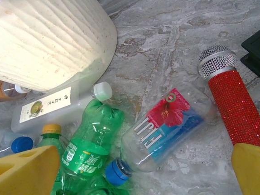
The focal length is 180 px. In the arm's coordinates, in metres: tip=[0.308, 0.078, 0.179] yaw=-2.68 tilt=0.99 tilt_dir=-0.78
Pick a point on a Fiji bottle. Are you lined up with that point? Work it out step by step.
Fiji bottle: at (166, 127)
Spot straight below the gripper: (200, 165)
Offset right in the picture ≈ -0.025 m
Offset up in the picture ≈ 0.040 m
Picture right, in the arm's axes = (cos(yaw), sin(yaw)) = (cos(-2.68), sin(-2.68)) = (-0.895, -0.445)
Picture up, in the arm's axes = (-sin(yaw), cos(yaw)) = (0.445, -0.895)
Move = offset right · picture right + offset up · picture up = -0.025 · (-0.895, -0.445) + 0.040 · (0.445, -0.895) = (0.040, -0.025) m
New position = tip + move = (0.308, 0.078) + (0.040, -0.025) = (0.348, 0.053) m
Length of the move = √(0.040² + (-0.025)²) = 0.047 m
Lined up (within 0.02 m)? 0.047 ≥ 0.02, so no
